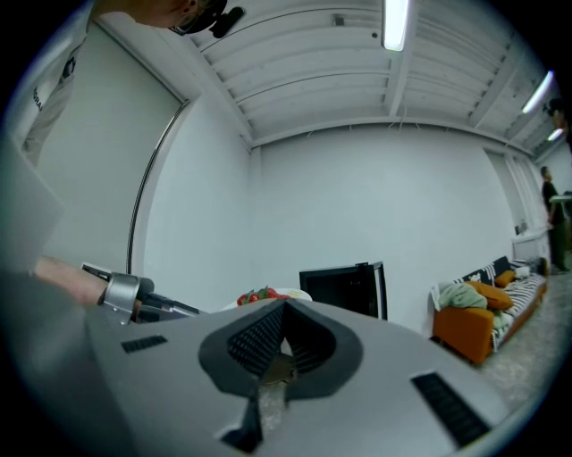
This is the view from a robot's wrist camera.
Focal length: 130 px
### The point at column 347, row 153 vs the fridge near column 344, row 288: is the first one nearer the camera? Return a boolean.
False

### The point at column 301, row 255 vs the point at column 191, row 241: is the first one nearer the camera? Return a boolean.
False

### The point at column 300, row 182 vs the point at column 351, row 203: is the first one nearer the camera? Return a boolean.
False

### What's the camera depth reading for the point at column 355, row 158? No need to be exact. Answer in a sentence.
Looking through the camera, the point at column 355, row 158 is about 1.5 meters away.

